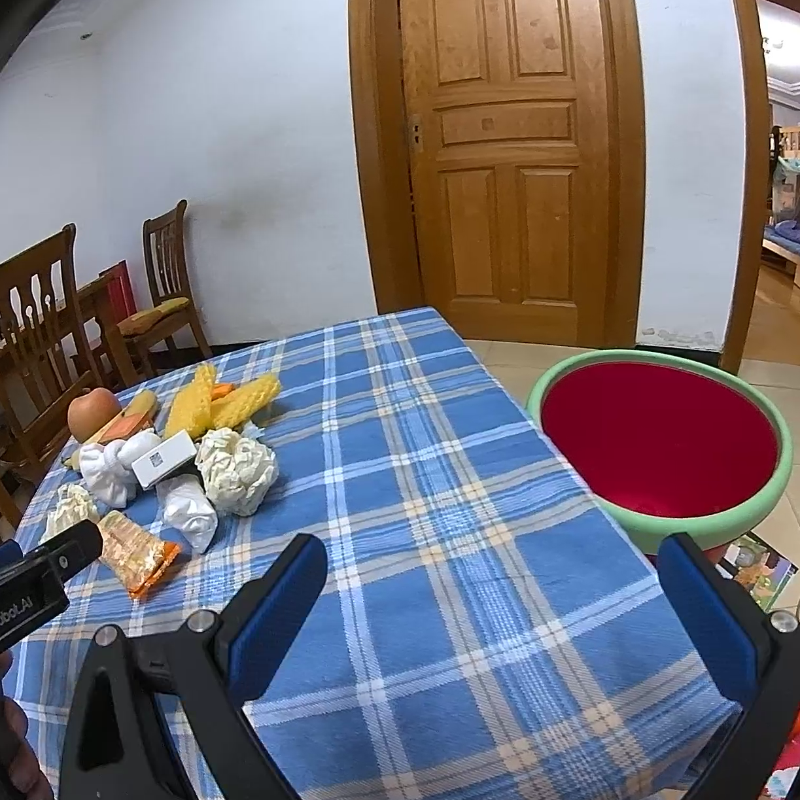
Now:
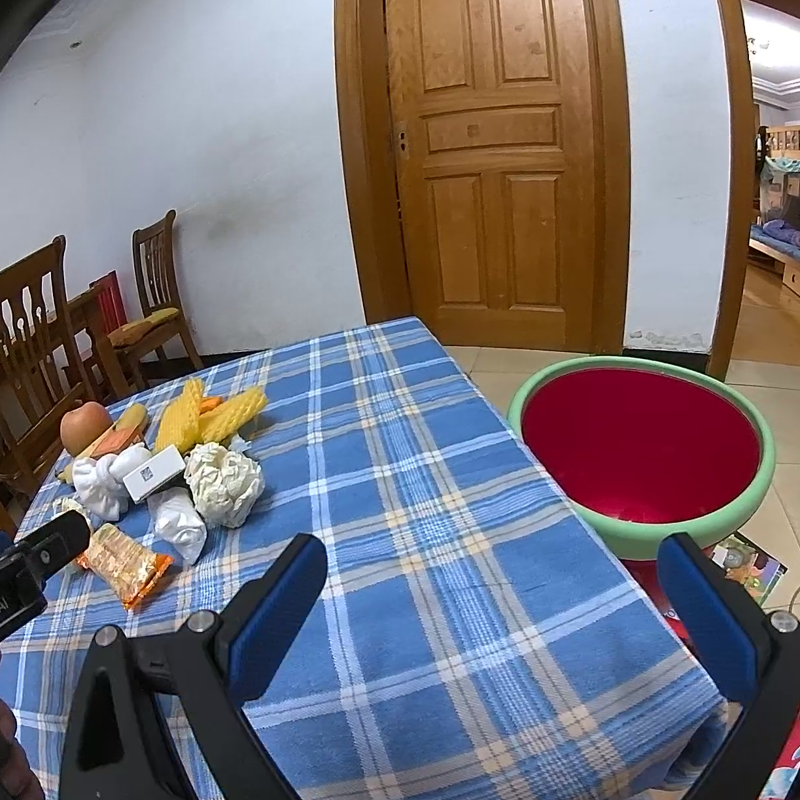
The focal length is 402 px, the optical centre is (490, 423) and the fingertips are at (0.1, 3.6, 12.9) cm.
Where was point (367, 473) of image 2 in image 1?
[384, 462]
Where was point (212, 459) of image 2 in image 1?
[225, 445]
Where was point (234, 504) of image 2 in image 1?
[247, 491]
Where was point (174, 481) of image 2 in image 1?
[185, 468]
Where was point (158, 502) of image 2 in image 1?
[167, 488]
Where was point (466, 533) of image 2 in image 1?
[488, 524]
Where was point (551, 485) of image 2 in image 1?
[574, 476]
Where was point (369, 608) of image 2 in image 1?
[388, 601]
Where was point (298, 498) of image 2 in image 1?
[313, 486]
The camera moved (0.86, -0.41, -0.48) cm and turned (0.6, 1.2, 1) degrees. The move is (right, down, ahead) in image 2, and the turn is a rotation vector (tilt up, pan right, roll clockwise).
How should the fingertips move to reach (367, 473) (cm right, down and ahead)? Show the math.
Same point in image 1: (384, 462)
Lens distortion: small
Without the rotation = (384, 462) rotated by (-0.6, -1.2, -1) degrees = (376, 468)
Parallax in x = 376 - 367 = 9 px, too small to triangulate
Depth by eye ≈ 26.9 cm
Right of the camera ≈ -8.6 cm
Down from the camera ≈ 3.5 cm
From the fingertips = (right, down, depth) - fingertips = (-8.6, 3.5, 26.9) - (0.1, 3.6, 12.9) = (-8.7, -0.1, 14.0) cm
Between the fingers? no
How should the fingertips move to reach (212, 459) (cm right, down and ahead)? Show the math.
Same point in image 1: (225, 445)
Lens distortion: too large to triangulate
Depth by eye ≈ 20.4 cm
Right of the camera ≈ -17.2 cm
Down from the camera ≈ 2.2 cm
From the fingertips = (right, down, depth) - fingertips = (-17.2, 2.2, 20.4) - (0.1, 3.6, 12.9) = (-17.3, -1.4, 7.5) cm
Between the fingers? no
